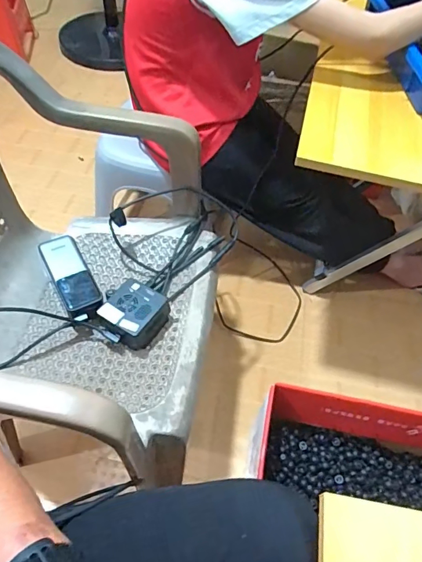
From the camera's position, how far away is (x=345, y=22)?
2.185 feet

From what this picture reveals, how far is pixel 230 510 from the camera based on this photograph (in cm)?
35.1

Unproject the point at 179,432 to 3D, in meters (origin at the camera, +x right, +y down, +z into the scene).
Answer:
(-0.039, 0.189, 0.541)

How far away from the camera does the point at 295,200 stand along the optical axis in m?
0.901

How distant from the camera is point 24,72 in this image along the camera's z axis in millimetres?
605

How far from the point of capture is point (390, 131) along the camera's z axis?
633 mm

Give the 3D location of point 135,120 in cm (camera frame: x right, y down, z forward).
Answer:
(-10.7, -22.6, 61.3)

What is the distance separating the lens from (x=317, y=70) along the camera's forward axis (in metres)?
0.748

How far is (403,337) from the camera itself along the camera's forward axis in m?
1.027

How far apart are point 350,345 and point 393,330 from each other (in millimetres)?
120

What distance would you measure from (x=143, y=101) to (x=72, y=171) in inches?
23.16

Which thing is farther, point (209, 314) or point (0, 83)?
point (0, 83)

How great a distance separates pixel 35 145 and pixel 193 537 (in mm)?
1323

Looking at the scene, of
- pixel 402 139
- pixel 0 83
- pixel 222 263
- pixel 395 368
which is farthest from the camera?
pixel 0 83

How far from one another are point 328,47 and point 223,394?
26.53 inches

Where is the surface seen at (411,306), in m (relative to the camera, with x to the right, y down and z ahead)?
(0.506, 0.064, 1.096)

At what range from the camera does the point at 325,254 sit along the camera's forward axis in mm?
1031

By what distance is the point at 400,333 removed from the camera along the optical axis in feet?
3.385

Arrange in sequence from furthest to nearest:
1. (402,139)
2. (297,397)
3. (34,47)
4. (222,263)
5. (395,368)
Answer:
(34,47) > (222,263) > (395,368) > (297,397) > (402,139)

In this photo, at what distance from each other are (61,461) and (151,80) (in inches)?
27.99

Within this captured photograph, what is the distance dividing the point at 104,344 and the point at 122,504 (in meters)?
0.283

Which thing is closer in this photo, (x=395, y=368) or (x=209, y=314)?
(x=209, y=314)

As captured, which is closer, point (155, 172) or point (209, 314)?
point (209, 314)
